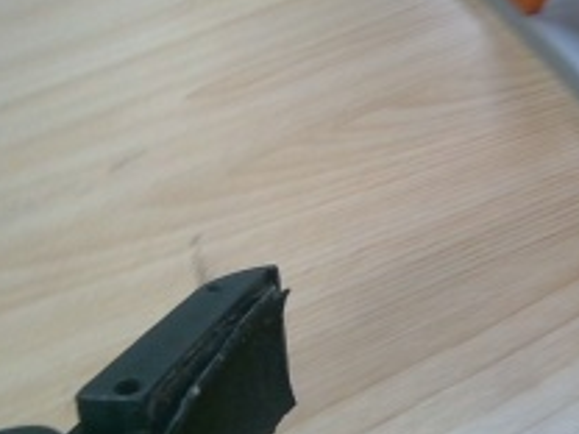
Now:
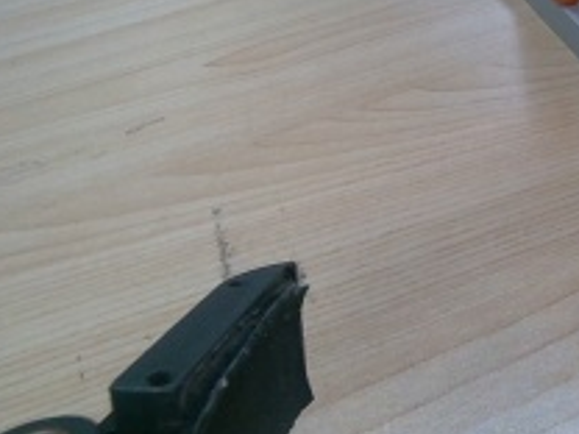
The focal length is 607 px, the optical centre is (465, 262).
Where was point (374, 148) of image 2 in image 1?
[346, 168]
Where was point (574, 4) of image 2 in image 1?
[537, 12]
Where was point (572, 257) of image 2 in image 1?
[538, 263]
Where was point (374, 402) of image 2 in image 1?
[345, 417]
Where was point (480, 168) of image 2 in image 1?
[448, 181]
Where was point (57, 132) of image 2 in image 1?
[46, 171]
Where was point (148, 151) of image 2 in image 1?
[132, 185]
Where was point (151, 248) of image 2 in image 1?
[134, 279]
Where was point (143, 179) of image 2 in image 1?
[126, 212]
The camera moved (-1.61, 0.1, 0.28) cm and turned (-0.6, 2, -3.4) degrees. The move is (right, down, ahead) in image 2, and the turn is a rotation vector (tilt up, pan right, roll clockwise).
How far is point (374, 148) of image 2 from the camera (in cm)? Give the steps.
Match in image 1: (346, 168)
Lens distortion: small
Corrected for the turn = (346, 168) rotated by (0.6, -2, 3.4) degrees = (330, 153)
Disparity in x = 330 - 374 = -44 px
Pixels from centre = 330 - 465 = -135 px
Depth = (focal length * move right - pixels from centre * move ahead) / disparity = (607 * (-1.61) - (-135) * 0.28) / (-44) = (-977.27 - (-37.8)) / (-44) = -939.47 / (-44) = 21.4 cm
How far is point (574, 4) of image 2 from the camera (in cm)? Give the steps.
Match in image 1: (537, 12)
Lens distortion: small
Corrected for the turn = (537, 12) rotated by (0.6, -2, 3.4) degrees = (531, 10)
Disparity in x = 531 - 574 = -43 px
Pixels from centre = 531 - 465 = 66 px
Depth = (focal length * move right - pixels from centre * move ahead) / disparity = (607 * (-1.61) - 66 * 0.28) / (-43) = (-977.27 - 18.48) / (-43) = -995.75 / (-43) = 23.2 cm
